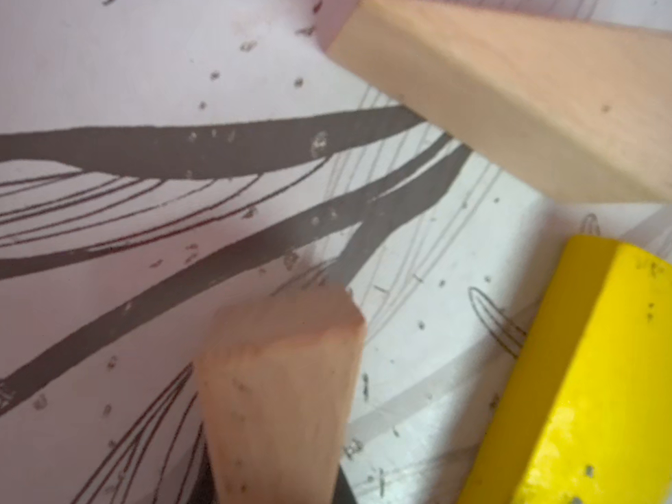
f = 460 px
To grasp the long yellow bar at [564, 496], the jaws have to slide right.
